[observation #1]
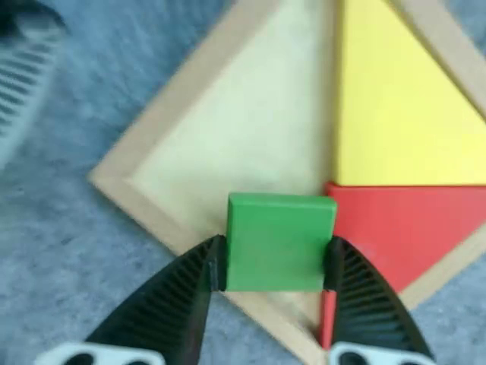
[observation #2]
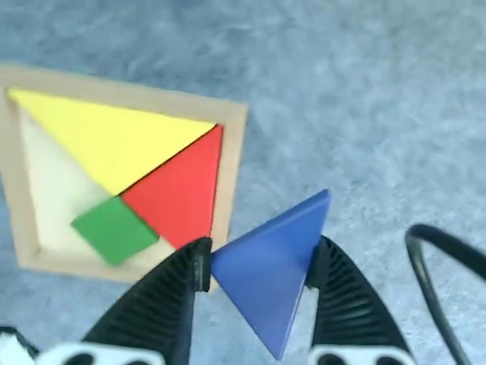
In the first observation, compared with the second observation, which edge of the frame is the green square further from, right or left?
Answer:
left
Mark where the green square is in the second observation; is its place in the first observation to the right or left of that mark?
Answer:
right
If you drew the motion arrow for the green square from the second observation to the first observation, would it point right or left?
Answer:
right
